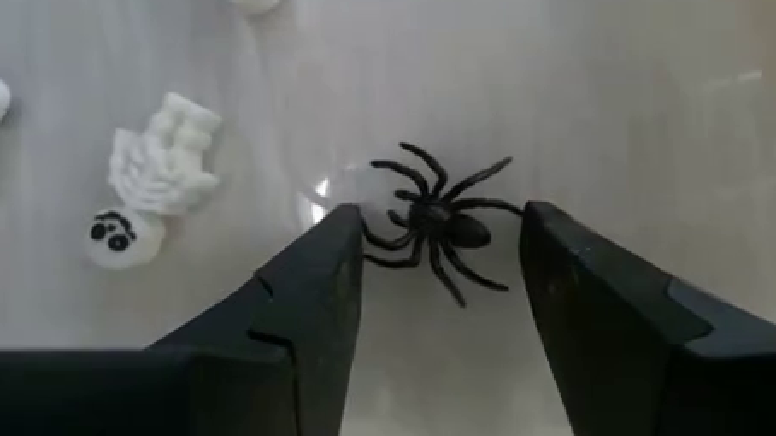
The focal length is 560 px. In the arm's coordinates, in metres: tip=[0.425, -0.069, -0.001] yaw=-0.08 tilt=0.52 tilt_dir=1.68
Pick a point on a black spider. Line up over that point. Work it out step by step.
Black spider: at (438, 218)
Going straight down, the gripper lands at: (455, 238)
Gap right in the picture ≈ -0.003 m
Gap up in the picture ≈ 0.005 m
Picture right, in the arm's axes = (cos(yaw), sin(yaw)) = (cos(-0.08), sin(-0.08)) = (0.997, -0.080)
Picture up, in the arm's axes = (-sin(yaw), cos(yaw)) = (0.080, 0.997)
Move = gap right × picture right + gap up × picture up = -0.003 × (0.997, -0.080) + 0.005 × (0.080, 0.997) = (-0.003, 0.005) m
New position = tip + move = (0.425, -0.069) + (-0.003, 0.005) = (0.422, -0.064) m
Length of the move = √((-0.003)² + 0.005²) = 0.006 m
Already lined up (within 0.02 m)? 0.006 < 0.02, so yes
